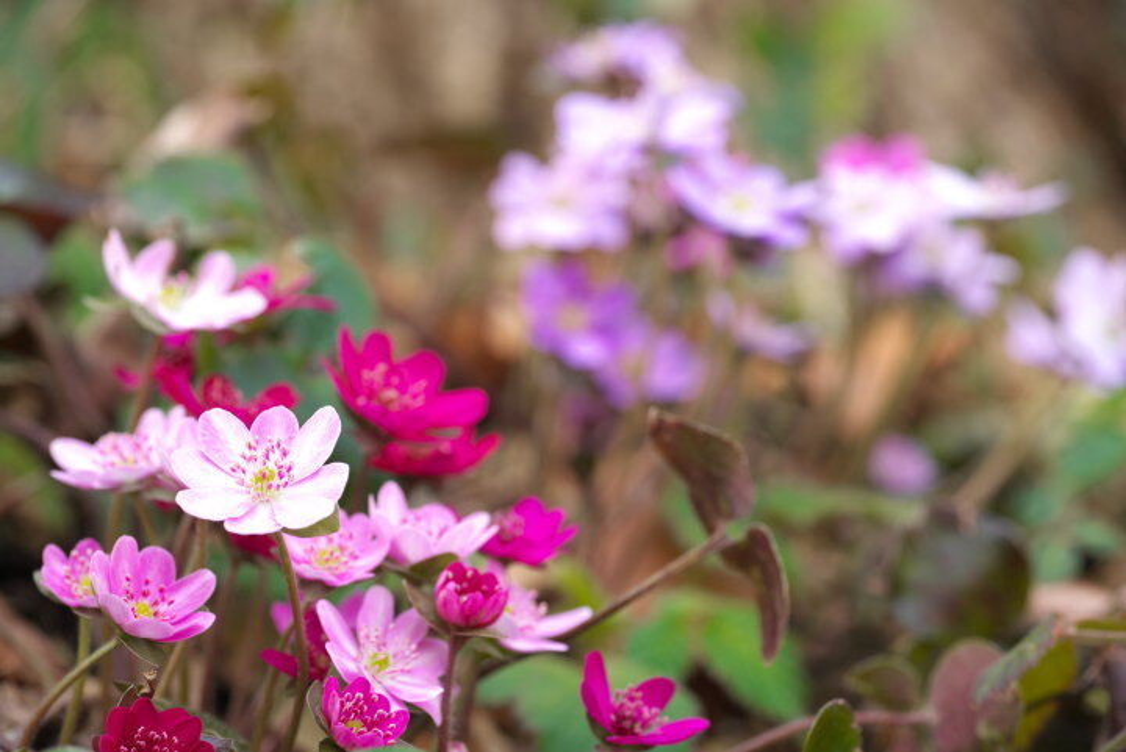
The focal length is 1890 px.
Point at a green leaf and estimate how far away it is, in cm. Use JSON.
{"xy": [765, 582], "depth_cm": 31.4}
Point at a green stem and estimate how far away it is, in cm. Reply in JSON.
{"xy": [78, 685], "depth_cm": 29.6}
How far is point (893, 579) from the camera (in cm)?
39.7
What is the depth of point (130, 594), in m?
0.27
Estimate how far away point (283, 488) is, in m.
0.27
